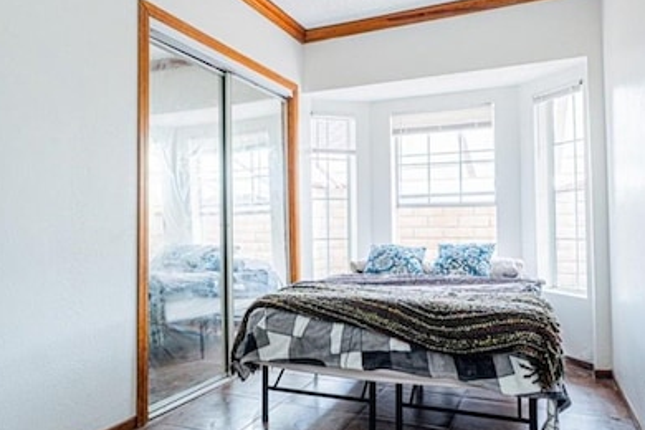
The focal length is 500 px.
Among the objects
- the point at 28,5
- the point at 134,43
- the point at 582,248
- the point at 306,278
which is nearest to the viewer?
the point at 28,5

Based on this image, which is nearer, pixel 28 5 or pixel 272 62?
pixel 28 5

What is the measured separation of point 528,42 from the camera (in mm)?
3814

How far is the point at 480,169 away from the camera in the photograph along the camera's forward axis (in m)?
4.70

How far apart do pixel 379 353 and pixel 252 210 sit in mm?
1959

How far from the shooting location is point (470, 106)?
15.4 ft

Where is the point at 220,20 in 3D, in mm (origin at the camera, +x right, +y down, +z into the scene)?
(-704, -1353, 3489)

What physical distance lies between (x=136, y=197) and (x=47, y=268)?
2.06ft

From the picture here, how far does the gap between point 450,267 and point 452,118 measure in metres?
1.57

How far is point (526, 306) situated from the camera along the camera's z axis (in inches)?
93.2

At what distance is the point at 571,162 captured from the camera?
3.95 m

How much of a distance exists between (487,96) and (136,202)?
3308 mm

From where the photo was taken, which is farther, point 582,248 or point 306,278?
point 306,278

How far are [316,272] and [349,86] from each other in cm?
178

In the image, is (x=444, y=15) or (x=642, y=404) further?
(x=444, y=15)

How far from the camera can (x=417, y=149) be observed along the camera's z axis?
4963 mm

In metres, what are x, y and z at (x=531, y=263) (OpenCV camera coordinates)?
(1.84, 0.43, 4.34)

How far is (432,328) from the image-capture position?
7.47 ft

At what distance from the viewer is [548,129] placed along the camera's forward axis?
13.7 feet

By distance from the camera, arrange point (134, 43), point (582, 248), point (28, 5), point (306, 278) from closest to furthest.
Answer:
1. point (28, 5)
2. point (134, 43)
3. point (582, 248)
4. point (306, 278)

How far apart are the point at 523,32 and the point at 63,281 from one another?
11.7 feet

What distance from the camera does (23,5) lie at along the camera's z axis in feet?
7.18

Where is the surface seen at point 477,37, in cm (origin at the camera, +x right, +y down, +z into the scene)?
(125, -143, 399)
